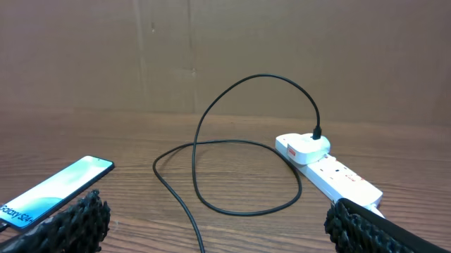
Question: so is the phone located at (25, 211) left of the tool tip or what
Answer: Yes.

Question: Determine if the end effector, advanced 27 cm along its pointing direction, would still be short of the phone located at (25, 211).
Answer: No.

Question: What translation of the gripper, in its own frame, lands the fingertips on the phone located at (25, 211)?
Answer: 28.1 cm left, 17.3 cm down, 16.8 cm forward.

